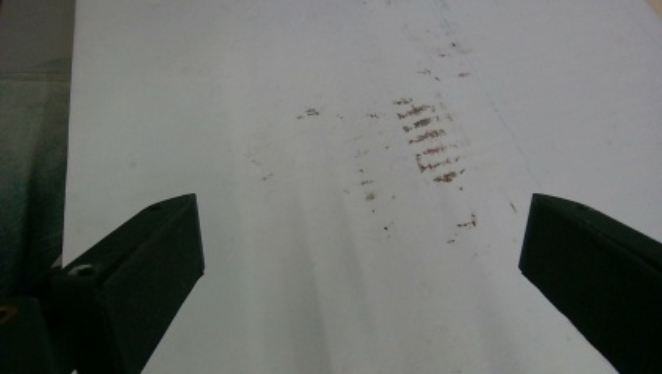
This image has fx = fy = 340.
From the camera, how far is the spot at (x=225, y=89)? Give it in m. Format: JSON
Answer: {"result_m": 0.244}
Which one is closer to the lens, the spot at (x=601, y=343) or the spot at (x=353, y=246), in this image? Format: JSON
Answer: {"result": "spot at (x=601, y=343)"}
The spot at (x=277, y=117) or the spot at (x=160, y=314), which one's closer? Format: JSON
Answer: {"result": "spot at (x=160, y=314)"}
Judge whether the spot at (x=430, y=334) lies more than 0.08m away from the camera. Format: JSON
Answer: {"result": true}
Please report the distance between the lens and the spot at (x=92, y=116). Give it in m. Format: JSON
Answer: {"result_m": 0.228}
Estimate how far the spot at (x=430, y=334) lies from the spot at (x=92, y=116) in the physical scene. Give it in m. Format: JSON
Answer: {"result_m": 0.256}
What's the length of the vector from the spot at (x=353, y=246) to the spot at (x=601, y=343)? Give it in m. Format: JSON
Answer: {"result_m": 0.139}
